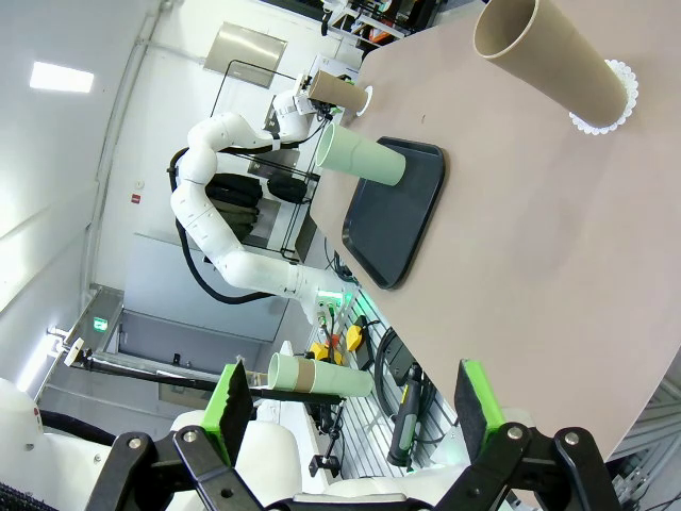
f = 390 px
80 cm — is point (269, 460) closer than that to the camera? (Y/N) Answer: Y
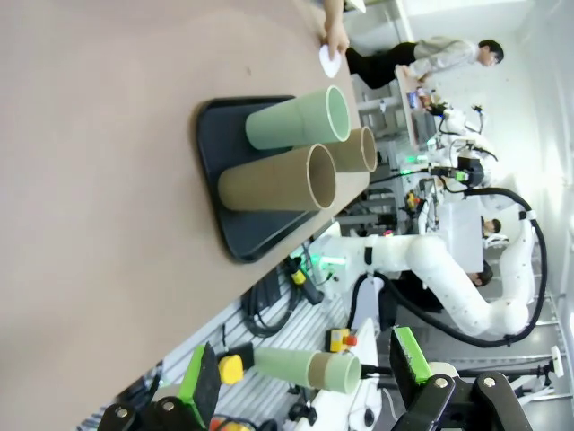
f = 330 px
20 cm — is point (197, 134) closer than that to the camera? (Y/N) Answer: N
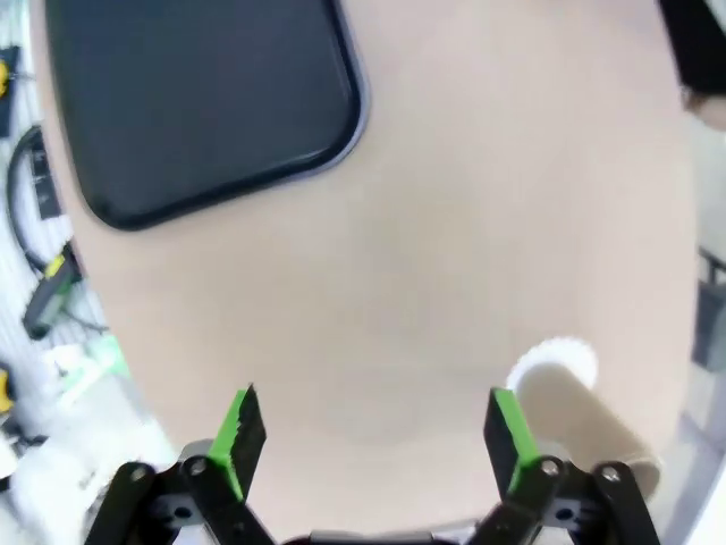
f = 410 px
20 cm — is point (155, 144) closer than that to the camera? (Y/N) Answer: N
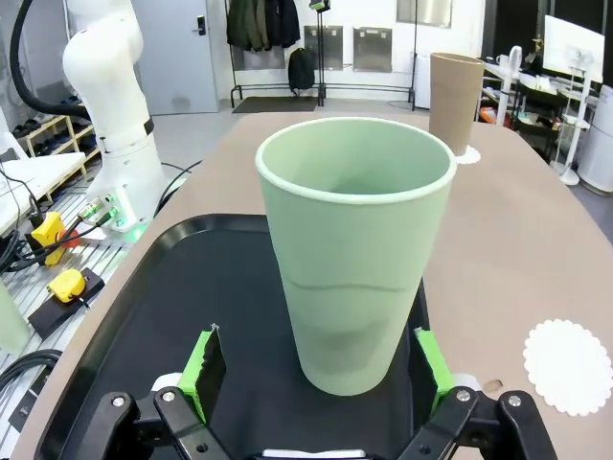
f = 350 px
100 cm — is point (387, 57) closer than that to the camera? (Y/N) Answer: N
